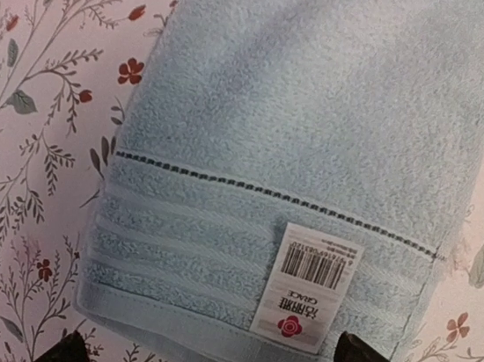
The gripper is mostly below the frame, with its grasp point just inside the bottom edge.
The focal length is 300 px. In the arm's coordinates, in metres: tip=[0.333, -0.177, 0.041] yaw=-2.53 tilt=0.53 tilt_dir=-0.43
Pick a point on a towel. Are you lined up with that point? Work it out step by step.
Towel: pixel (331, 115)
Going straight down, the gripper lands at: (233, 319)
Error right in the image ≈ 0.043 m
Error up in the image ≈ 0.089 m
Image right, in the arm's axes = (cos(yaw), sin(yaw)) = (cos(-2.53), sin(-2.53)) = (-0.819, -0.574)
Image up, in the arm's axes = (-sin(yaw), cos(yaw)) = (0.574, -0.819)
Move = error right × image right + error up × image up = 0.043 × (-0.819, -0.574) + 0.089 × (0.574, -0.819) = (0.016, -0.098) m
New position = tip + move = (0.333, -0.177) + (0.016, -0.098) = (0.349, -0.275) m
Length of the move = √(0.016² + (-0.098)²) = 0.099 m
Lined up (within 0.02 m)? 0.099 ≥ 0.02, so no
